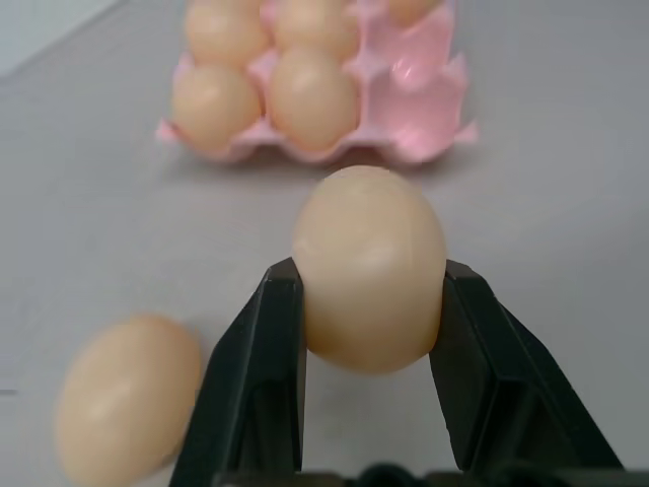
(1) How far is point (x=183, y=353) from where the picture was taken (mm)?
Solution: 114 millimetres.
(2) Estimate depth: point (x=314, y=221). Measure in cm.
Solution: 8.5 centimetres.
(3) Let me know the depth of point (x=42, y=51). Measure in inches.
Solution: 10.0 inches.
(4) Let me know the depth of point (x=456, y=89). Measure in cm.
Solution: 17.3 centimetres.
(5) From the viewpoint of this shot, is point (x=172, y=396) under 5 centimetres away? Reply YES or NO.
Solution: NO.
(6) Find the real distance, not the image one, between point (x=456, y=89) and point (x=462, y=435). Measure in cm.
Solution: 14.9 centimetres.
